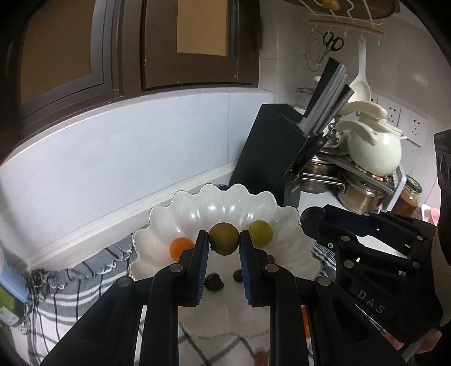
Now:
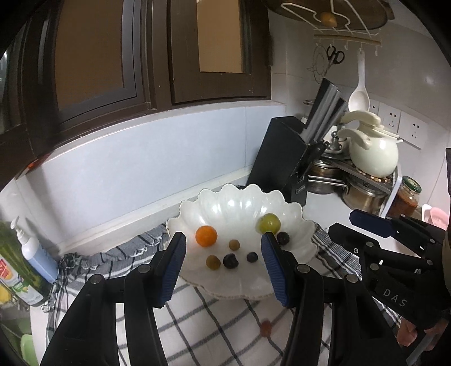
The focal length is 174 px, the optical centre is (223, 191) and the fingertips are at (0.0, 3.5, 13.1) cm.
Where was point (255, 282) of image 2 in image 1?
[247, 311]
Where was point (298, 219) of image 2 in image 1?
[294, 227]
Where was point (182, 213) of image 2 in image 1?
[153, 222]
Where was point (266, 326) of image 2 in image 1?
[262, 358]
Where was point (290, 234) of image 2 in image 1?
[285, 245]
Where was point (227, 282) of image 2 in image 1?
[209, 311]
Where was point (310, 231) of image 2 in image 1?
[311, 242]
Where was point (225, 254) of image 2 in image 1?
[206, 274]
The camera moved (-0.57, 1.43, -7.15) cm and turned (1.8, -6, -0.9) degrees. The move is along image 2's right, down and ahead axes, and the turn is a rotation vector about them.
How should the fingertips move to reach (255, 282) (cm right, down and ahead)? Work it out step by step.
Match in image 1: (247, 311)
Lens distortion: too large to triangulate
Estimated depth ≈ 26.5 cm
Right of the camera ≈ 5.5 cm
Down from the camera ≈ 15.7 cm
Offset = (right, down, depth) - fingertips = (5.5, 15.7, 26.5) - (0.0, 3.5, 13.1) = (5.5, 12.2, 13.4) cm
Between the fingers? no
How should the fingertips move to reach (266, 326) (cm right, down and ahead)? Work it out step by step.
Match in image 1: (262, 358)
Lens distortion: too large to triangulate
Estimated depth ≈ 19.9 cm
Right of the camera ≈ 6.6 cm
Down from the camera ≈ 20.7 cm
Offset = (right, down, depth) - fingertips = (6.6, 20.7, 19.9) - (0.0, 3.5, 13.1) = (6.6, 17.2, 6.8) cm
Between the fingers? no
